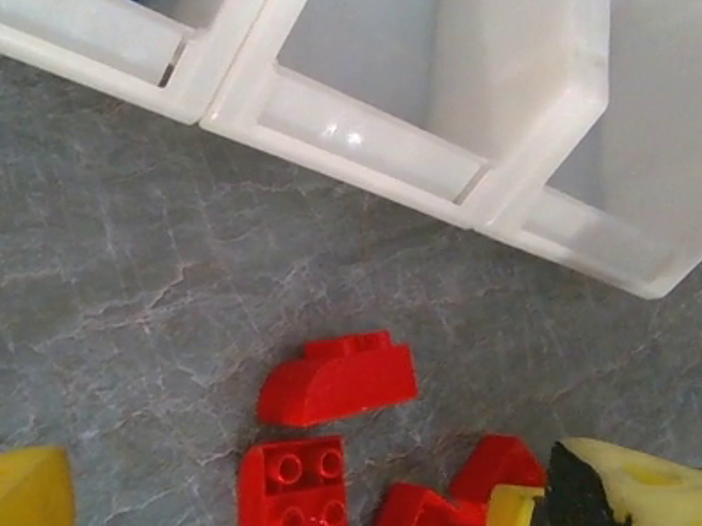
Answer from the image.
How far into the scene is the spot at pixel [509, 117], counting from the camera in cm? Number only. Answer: 26.7
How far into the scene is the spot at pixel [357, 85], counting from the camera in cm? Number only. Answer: 29.0
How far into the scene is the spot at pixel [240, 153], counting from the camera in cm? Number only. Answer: 25.6
